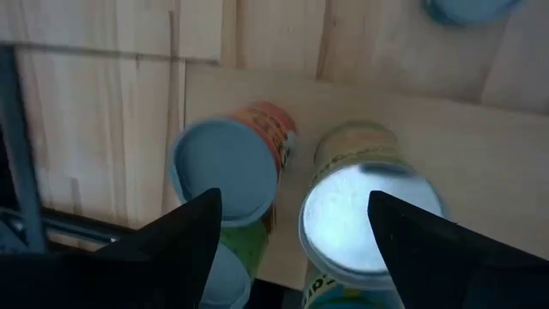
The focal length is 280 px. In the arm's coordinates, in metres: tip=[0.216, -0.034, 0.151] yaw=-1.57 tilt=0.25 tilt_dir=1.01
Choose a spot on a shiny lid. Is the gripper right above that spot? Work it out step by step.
Shiny lid: pixel (340, 216)
Where the gripper would land: (309, 184)
Gap right in the image ≈ 0.015 m
Gap up in the image ≈ -0.016 m
Image right, in the arm's axes = (cos(yaw), sin(yaw)) = (cos(-1.57), sin(-1.57)) = (0.001, -1.000)
Image up, in the arm's axes = (-sin(yaw), cos(yaw)) = (1.000, 0.001)
Move = gap right · image right + gap up · image up = 0.015 · (0.001, -1.000) + (-0.016) · (1.000, 0.001) = (-0.016, -0.015) m
Target = tip + move = (0.216, -0.034) + (-0.016, -0.015) = (0.200, -0.049) m
Length of the move = √((-0.016)² + (-0.015)²) = 0.022 m
Lined up (within 0.02 m)? 0.022 ≥ 0.02, so no
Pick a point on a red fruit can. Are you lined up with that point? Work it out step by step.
Red fruit can: pixel (227, 172)
Where the gripper would land: (309, 184)
Gap right in the image ≈ -0.049 m
Gap up in the image ≈ -0.001 m
Image right, in the arm's axes = (cos(yaw), sin(yaw)) = (cos(-1.57), sin(-1.57)) = (0.001, -1.000)
Image up, in the arm's axes = (-sin(yaw), cos(yaw)) = (1.000, 0.001)
Move = gap right · image right + gap up · image up = -0.049 · (0.001, -1.000) + (-0.001) · (1.000, 0.001) = (-0.001, 0.049) m
Target = tip + move = (0.216, -0.034) + (-0.001, 0.049) = (0.215, 0.015) m
Length of the move = √((-0.001)² + 0.049²) = 0.049 m
Lined up (within 0.02 m)? 0.049 ≥ 0.02, so no
